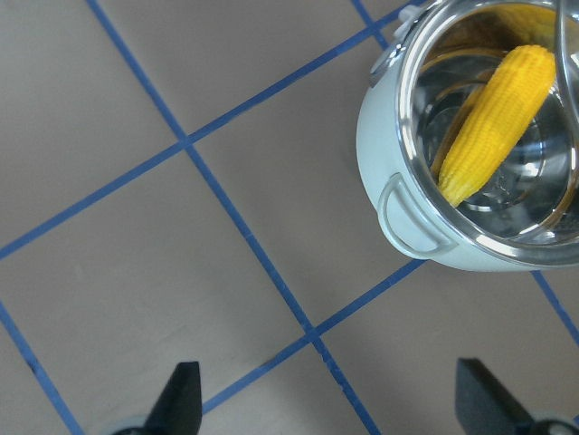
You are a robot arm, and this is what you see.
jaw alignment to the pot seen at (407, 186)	2.9 in to the right / 2.6 in up
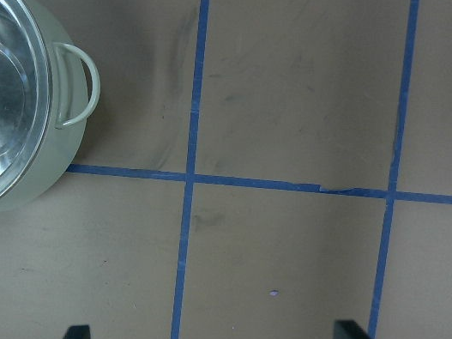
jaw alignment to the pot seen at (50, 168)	5.4 in to the left / 2.1 in up
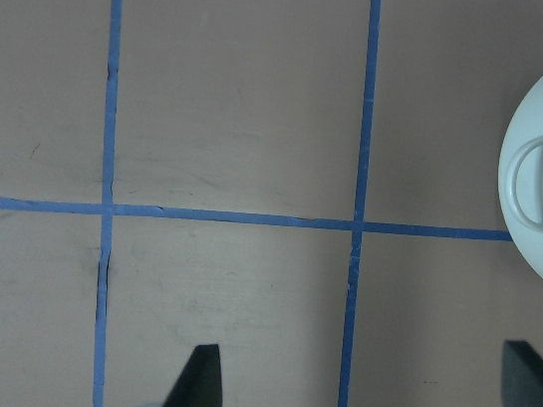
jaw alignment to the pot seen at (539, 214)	5.9 in to the right / 0.7 in up
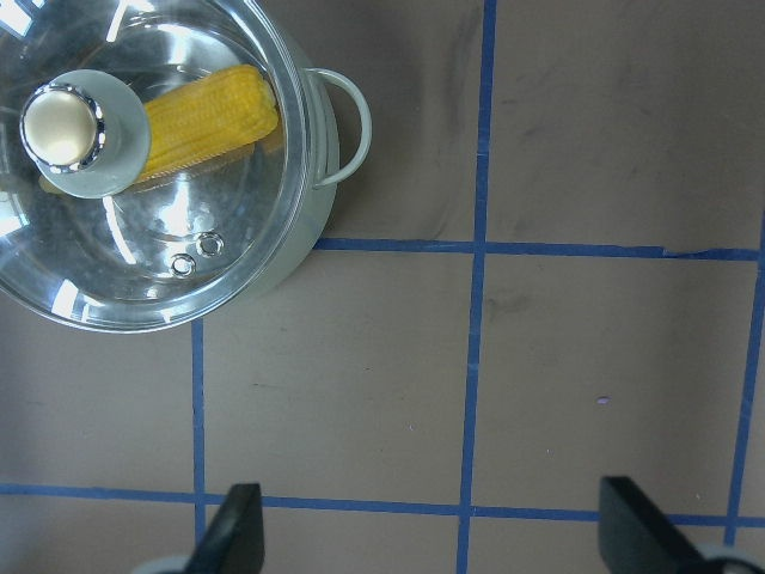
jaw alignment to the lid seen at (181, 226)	6.7 in to the left / 3.1 in up
